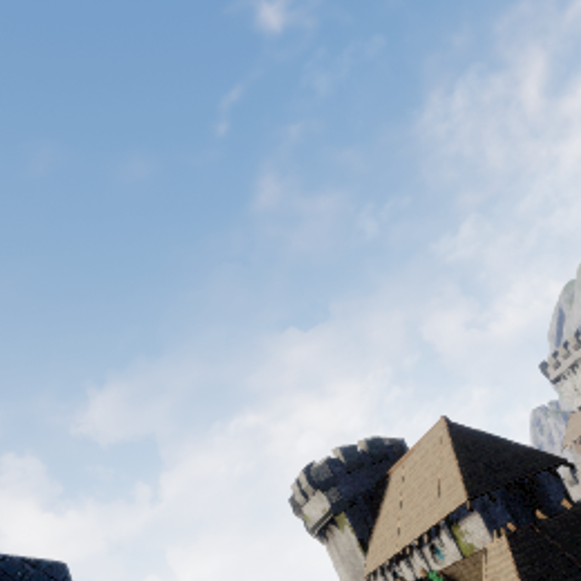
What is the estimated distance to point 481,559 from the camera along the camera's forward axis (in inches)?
1067

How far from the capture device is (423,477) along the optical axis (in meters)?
41.4

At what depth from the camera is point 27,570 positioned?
5.54m

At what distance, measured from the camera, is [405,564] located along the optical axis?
41.8 meters
